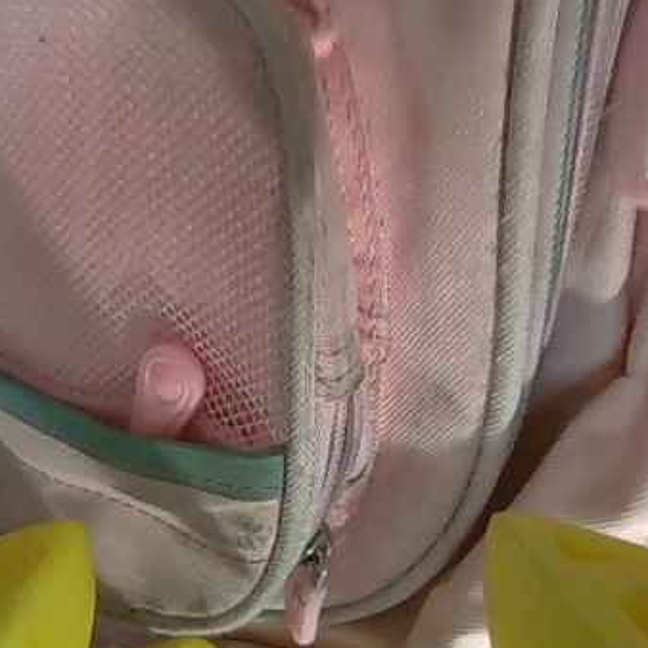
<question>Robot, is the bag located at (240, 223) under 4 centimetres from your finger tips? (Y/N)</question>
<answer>N</answer>
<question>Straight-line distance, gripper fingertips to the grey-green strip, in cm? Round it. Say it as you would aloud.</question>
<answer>Four centimetres</answer>
